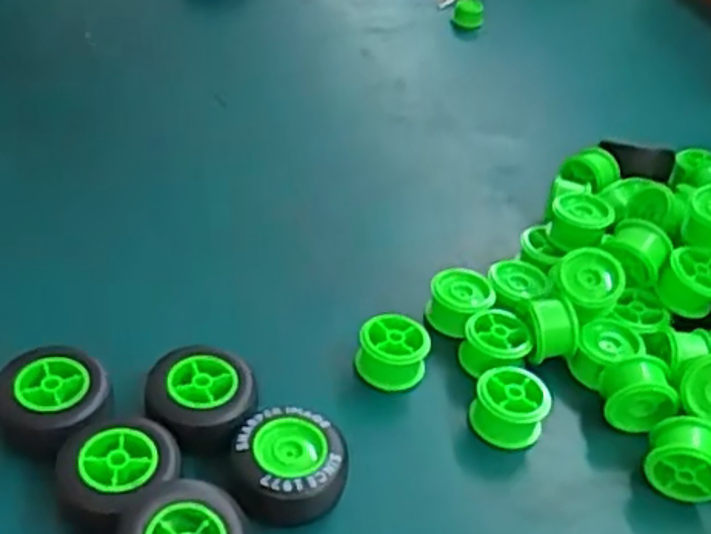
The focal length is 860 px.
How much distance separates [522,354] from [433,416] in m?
0.055

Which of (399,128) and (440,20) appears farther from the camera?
(440,20)

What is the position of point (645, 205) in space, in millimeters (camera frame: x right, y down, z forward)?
(168, -36, 505)

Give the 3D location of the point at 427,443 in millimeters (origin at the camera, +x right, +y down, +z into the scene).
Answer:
(35, 87, 421)

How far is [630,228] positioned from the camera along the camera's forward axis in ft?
1.543

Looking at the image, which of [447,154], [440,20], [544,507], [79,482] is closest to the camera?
[79,482]

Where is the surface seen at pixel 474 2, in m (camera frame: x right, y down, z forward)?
(0.111, -0.246, 0.811)

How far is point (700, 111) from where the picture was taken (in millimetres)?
745

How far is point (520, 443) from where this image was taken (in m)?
0.403

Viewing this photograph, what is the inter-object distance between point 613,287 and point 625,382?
55 mm

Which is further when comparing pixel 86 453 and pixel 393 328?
pixel 393 328

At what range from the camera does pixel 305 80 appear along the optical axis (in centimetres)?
69.0

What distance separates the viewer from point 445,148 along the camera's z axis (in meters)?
0.613

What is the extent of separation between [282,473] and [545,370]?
158mm

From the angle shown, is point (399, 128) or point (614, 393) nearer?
point (614, 393)

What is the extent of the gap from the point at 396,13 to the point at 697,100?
0.928 feet

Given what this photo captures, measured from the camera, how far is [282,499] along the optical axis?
1.132 ft

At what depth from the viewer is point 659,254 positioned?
46.5cm

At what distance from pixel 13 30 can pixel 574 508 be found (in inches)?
23.71

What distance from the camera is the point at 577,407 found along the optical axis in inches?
17.23

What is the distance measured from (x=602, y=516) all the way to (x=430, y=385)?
0.358 feet

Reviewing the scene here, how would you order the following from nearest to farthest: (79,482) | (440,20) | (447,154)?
1. (79,482)
2. (447,154)
3. (440,20)

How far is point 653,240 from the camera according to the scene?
466mm
